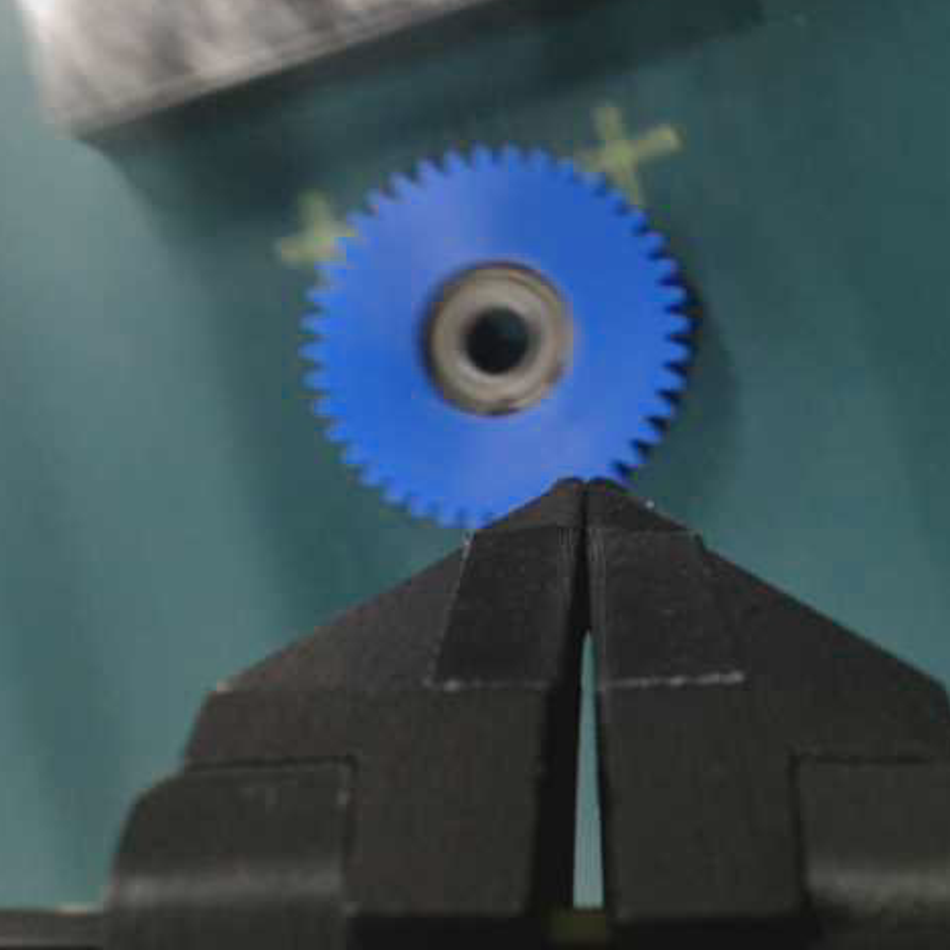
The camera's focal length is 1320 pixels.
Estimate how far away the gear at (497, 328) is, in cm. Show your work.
Actual size ≈ 8.6 cm
Endpoints: (310, 389), (680, 270)
Apparent size = √((680 − 310)² + (389 − 270)²) = 389 px
Depth = focal length × actual size ÷ apparent size = 1320 × 8.6 ÷ 389 = 29.2 cm
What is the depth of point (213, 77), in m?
0.289
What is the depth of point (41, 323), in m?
0.315
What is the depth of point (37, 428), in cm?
31.5
